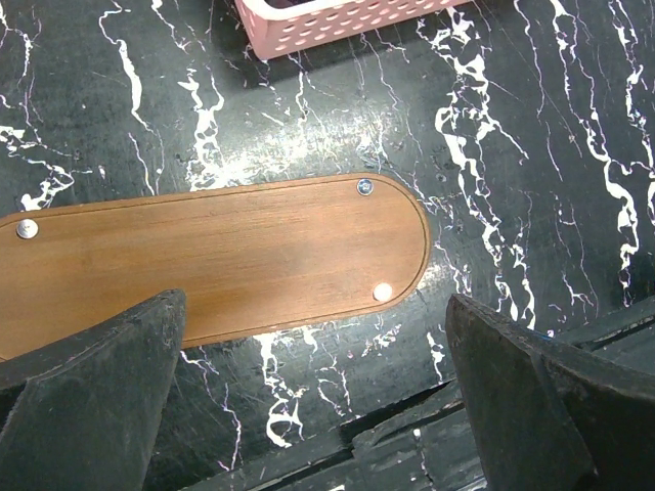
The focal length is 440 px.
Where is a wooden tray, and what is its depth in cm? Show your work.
Pixel: (278, 251)
Edge pixels: (181, 194), (198, 344)
Span in pixels = sqrt((198 - 181)**2 + (344 - 194)**2) = 151 px
Real span ~ 9.9 cm
Depth = focal length * real span / span in pixels = 440 * 9.9 / 151 = 28.8 cm
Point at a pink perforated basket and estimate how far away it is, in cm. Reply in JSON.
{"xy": [302, 26], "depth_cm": 27.5}
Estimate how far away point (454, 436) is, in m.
0.37
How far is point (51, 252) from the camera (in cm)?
27.6
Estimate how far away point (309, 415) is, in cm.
33.7
